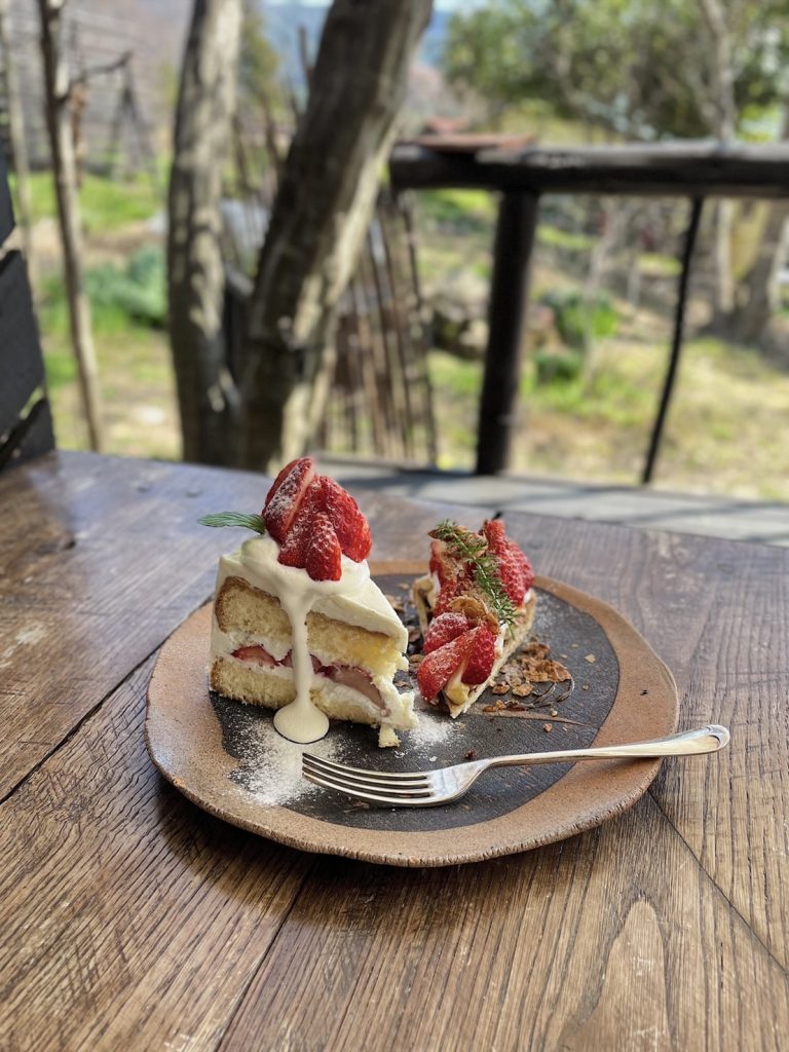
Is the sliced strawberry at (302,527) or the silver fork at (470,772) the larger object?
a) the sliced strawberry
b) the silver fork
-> b
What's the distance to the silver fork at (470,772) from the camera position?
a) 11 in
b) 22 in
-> b
